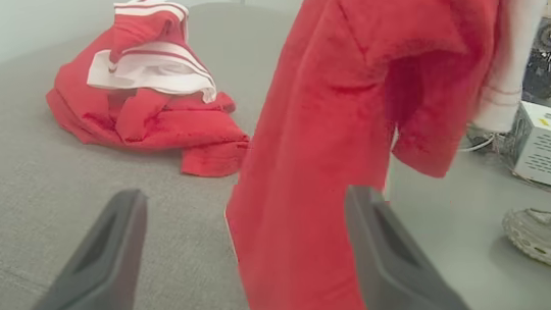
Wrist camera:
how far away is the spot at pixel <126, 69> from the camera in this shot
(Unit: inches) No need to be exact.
18 in

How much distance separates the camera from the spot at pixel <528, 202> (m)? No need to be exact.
1.26 m

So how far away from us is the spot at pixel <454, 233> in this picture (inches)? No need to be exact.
43 in

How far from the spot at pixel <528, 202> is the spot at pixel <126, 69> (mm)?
1134 mm

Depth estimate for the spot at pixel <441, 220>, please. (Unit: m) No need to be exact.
1.13 m

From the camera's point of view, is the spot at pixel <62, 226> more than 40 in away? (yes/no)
no

